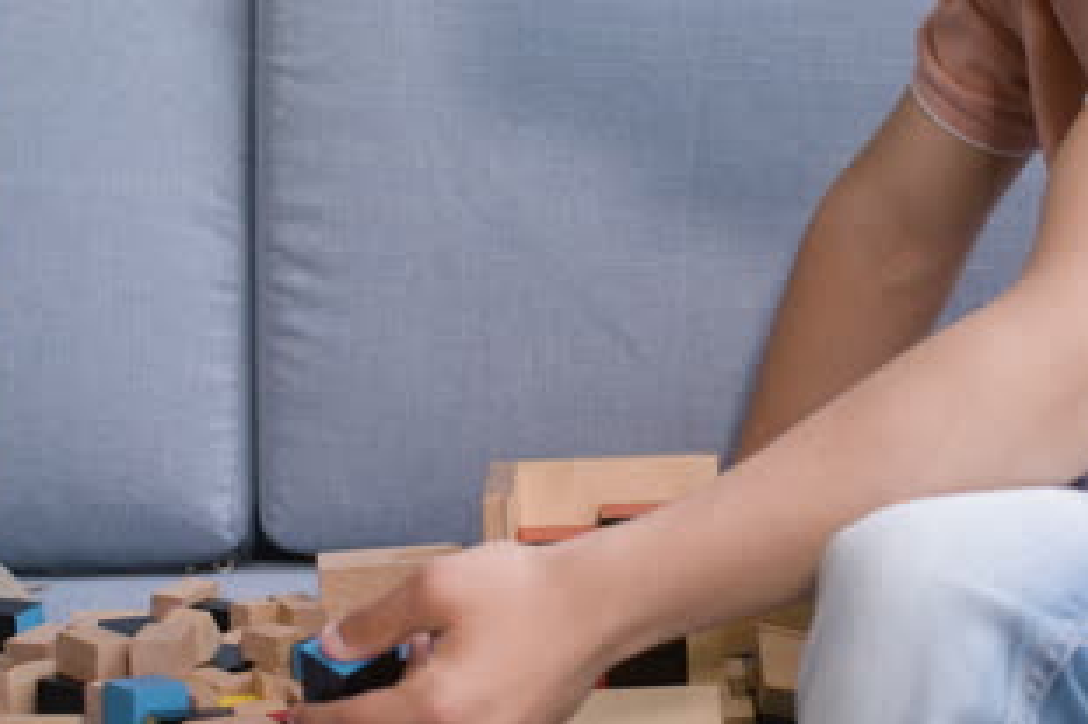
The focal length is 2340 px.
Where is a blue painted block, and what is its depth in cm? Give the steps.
Position in the image: (341, 673)
Opposite edges: (295, 673), (400, 673)
Apparent size = 400 - 295 = 105 px
Real size ≈ 4.4 cm
Distance from the camera = focal length · real size / apparent size = 2340 · 4.4 / 105 = 98.1 cm
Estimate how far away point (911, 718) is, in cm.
82.6
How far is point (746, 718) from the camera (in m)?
1.10
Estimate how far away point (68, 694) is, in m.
1.12
